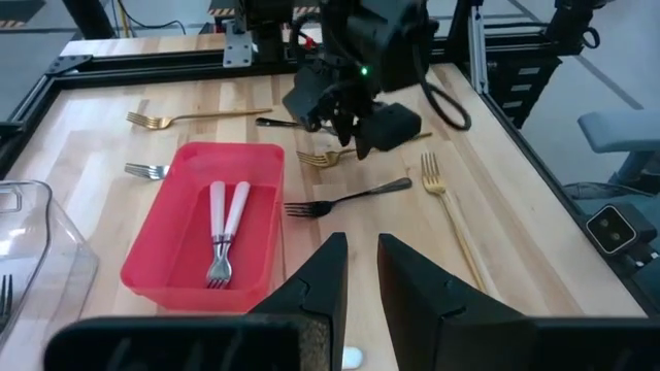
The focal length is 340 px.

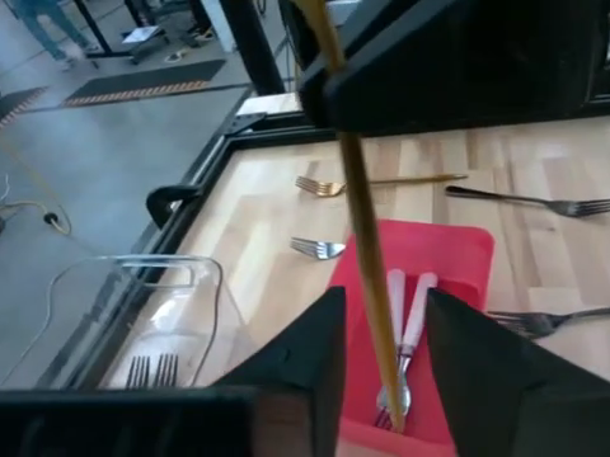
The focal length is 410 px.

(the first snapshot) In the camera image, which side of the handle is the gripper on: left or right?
Right.

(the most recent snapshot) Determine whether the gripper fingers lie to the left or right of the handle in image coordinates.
Left.

